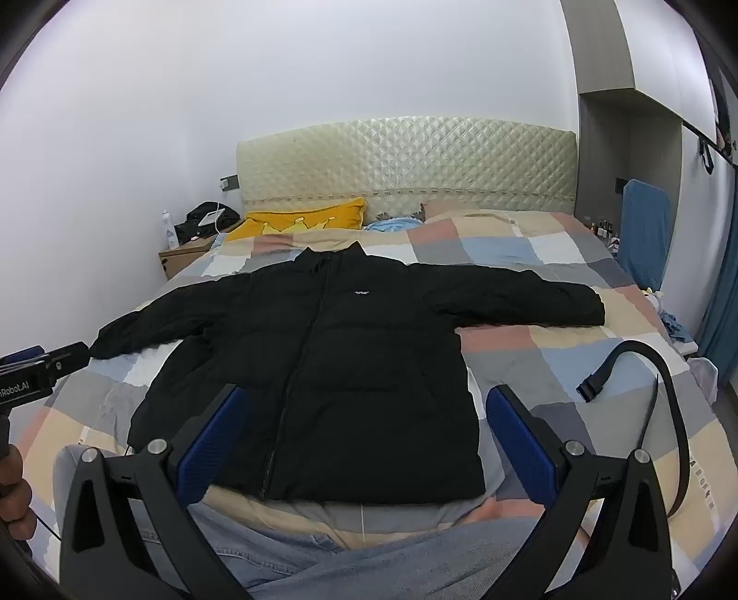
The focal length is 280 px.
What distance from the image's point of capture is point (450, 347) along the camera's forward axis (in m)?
0.463

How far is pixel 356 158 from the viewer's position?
1.195 m

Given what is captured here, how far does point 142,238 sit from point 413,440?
161.1 centimetres

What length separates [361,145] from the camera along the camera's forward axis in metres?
1.162

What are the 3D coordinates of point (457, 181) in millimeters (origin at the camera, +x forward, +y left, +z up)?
(1157, -409, 555)

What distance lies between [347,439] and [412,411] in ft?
0.312

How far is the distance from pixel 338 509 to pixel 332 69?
5.198ft

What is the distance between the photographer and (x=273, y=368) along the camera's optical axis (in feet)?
1.478

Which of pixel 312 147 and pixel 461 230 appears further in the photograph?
pixel 312 147

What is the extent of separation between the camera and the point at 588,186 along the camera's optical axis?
1.017 meters

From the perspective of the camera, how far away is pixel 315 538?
245 mm

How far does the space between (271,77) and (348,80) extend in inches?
16.75

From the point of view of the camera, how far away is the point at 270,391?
15.92 inches

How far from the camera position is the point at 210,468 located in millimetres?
73

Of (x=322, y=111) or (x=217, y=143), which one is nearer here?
(x=322, y=111)

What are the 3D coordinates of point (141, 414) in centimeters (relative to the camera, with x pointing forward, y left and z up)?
(33.2, 37.5, -18.4)

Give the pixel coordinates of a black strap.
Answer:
[669,380]

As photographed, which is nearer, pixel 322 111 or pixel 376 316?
pixel 376 316
